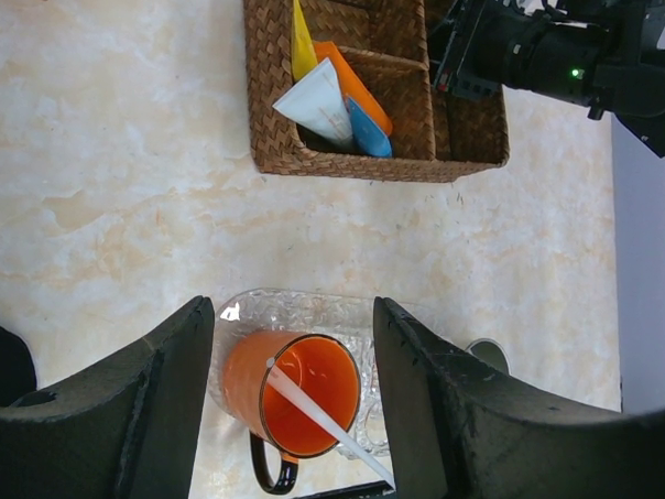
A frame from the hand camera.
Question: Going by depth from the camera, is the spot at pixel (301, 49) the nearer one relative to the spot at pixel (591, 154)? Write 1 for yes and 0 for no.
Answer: 1

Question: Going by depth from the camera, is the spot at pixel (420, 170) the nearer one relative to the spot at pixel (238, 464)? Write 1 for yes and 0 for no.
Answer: 0

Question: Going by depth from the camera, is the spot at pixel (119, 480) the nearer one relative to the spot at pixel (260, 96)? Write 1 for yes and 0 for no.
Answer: 1

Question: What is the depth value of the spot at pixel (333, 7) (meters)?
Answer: Around 0.494 metres.

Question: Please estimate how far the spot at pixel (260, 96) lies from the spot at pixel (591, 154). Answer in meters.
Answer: Around 0.584 metres.

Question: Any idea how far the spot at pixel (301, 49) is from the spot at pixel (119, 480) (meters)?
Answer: Around 0.344 metres.

